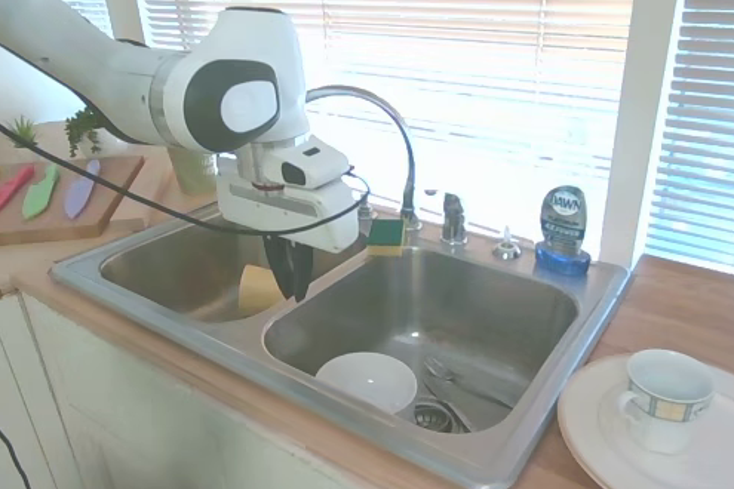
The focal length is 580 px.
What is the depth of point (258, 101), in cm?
55.0
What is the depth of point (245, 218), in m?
0.718
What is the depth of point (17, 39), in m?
0.464
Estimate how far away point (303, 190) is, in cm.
62.3
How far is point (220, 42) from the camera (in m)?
0.546
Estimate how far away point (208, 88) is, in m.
0.512
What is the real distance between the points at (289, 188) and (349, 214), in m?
0.070
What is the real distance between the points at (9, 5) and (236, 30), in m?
0.211
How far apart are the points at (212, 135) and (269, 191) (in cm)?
13.6
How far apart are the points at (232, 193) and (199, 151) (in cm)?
17.0
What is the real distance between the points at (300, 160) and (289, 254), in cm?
13.6
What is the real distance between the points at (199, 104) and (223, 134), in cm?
3.3
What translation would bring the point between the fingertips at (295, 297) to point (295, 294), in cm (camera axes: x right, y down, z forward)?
0.4, -0.6, -2.2
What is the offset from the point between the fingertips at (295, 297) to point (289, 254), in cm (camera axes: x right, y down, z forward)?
0.0, -5.7, -4.8
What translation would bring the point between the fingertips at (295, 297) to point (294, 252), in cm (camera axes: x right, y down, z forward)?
0.7, -5.9, -5.4
